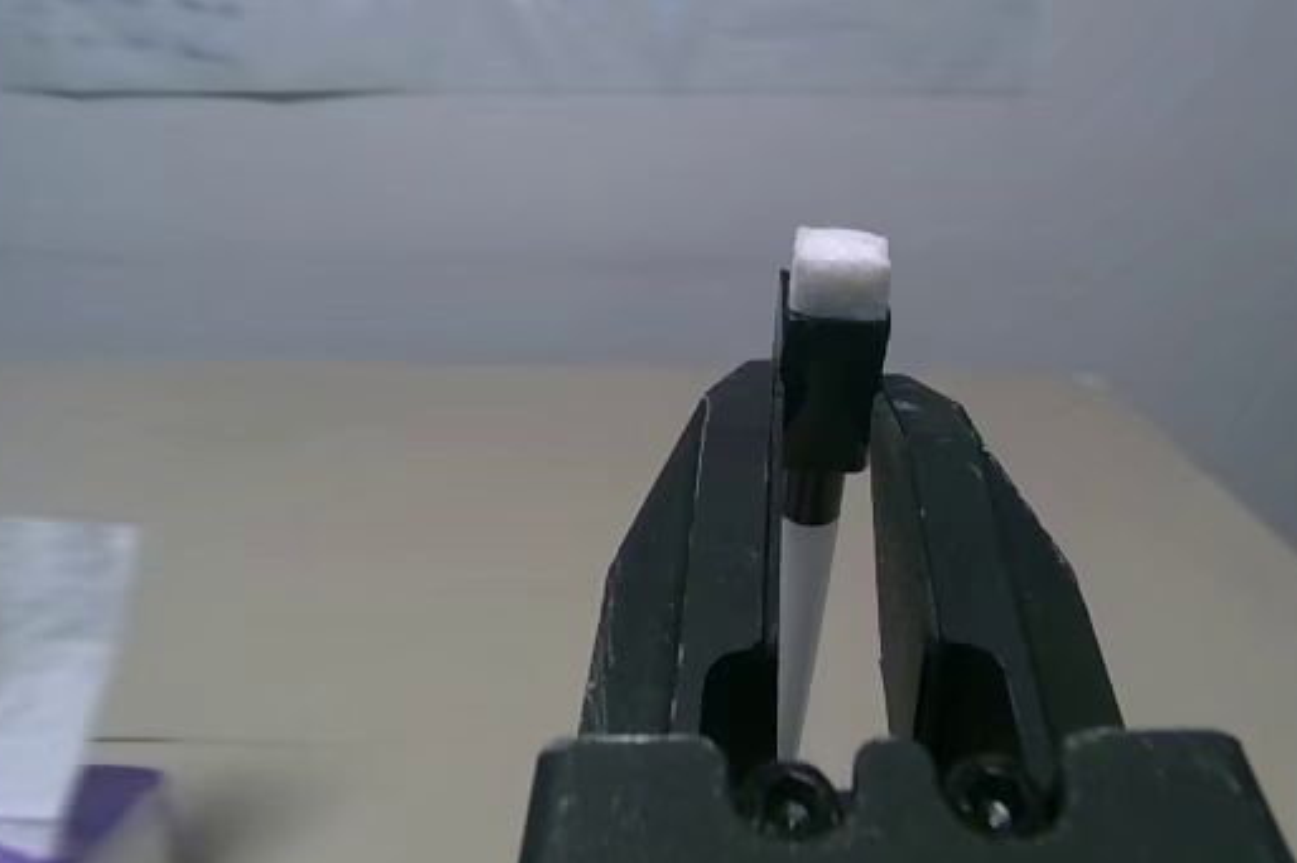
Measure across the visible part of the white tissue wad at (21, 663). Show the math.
True size ≈ 9.8 cm
Endpoints: (11, 847), (29, 520)
Size in the image = √((29 - 11)² + (847 - 520)²) = 327 px
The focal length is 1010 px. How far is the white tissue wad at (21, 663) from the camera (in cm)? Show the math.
Distance = focal length × true size / size in the image = 1010 × 9.8 / 327 = 30.3 cm
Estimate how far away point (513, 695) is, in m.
0.497
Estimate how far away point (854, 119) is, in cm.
132.2
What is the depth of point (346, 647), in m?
0.534
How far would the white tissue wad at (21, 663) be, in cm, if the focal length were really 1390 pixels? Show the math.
Distance = focal length × true size / size in the image = 1390 × 9.8 / 327 = 41.7 cm
